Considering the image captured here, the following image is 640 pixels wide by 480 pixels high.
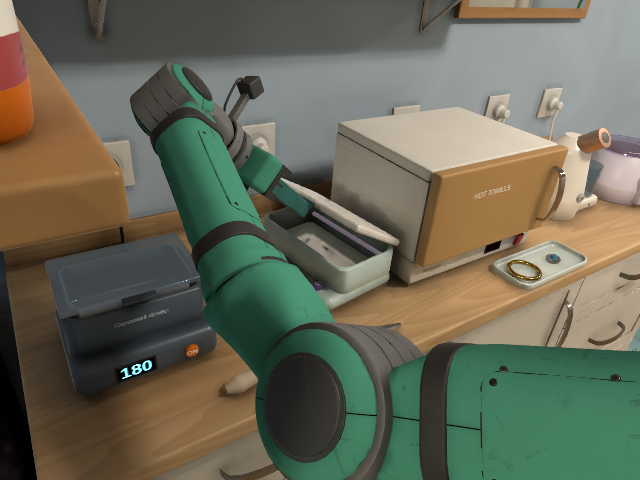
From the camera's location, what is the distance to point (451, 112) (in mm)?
1002

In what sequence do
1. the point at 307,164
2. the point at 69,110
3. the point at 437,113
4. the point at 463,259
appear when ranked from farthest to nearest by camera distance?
the point at 307,164, the point at 437,113, the point at 463,259, the point at 69,110

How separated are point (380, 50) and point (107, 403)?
32.80 inches

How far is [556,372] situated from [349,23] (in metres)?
0.86

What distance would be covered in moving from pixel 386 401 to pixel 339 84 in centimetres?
83.1

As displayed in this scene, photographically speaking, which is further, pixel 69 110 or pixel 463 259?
pixel 463 259

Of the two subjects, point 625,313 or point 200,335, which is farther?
point 625,313

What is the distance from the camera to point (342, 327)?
312 mm

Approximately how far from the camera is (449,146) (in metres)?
0.82

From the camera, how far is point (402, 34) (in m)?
1.03

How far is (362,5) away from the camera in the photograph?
94.4 cm

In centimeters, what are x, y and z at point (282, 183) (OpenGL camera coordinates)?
(-5.4, 8.2, -69.6)

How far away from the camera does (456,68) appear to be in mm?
1163

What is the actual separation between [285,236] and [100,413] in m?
0.38

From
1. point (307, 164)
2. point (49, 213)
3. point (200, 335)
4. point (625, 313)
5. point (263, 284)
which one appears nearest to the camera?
point (49, 213)

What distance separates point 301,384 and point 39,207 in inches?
8.06

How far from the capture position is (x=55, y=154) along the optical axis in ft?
0.49

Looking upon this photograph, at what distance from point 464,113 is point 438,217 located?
364 mm

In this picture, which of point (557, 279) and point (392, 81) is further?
point (392, 81)

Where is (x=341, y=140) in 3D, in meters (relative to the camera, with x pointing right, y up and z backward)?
(0.040, 0.185, -0.896)

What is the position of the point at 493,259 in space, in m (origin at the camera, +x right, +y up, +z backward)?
(0.337, -0.038, -0.935)

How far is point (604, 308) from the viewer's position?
1.17m

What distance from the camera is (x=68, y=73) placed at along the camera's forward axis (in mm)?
727
